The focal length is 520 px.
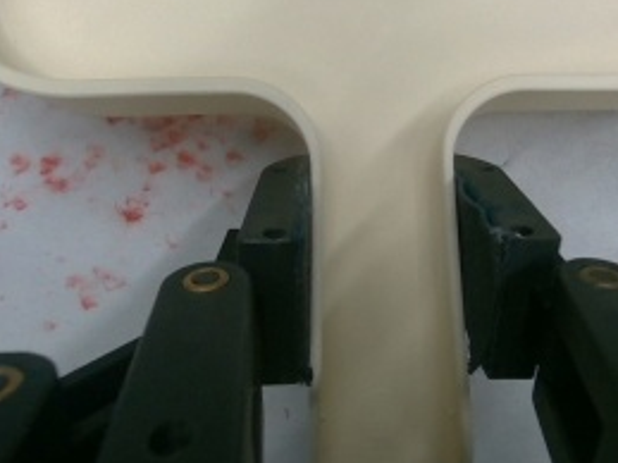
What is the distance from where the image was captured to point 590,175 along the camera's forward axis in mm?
112

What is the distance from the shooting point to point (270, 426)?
11.1 cm

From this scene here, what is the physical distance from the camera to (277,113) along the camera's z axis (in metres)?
0.093

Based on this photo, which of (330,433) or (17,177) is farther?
(17,177)

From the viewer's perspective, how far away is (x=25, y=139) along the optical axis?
0.121 meters

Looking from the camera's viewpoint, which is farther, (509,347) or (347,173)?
(347,173)

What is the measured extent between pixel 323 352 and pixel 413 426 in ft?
0.072

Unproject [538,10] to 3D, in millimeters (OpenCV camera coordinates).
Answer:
(46, -44, 99)

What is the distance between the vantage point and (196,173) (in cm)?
11.8

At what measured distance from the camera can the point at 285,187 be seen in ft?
0.265

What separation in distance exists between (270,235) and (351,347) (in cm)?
3.7

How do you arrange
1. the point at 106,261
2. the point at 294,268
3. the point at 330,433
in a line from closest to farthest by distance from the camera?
the point at 294,268 → the point at 330,433 → the point at 106,261

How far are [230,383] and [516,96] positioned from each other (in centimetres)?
7.1

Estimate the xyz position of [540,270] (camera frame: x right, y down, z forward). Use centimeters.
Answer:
(3.1, 0.5, 6.7)

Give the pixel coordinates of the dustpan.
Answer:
(344, 29)

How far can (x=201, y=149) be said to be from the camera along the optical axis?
0.387 ft

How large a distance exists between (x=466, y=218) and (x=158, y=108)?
0.190ft

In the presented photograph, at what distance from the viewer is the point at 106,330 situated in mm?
117
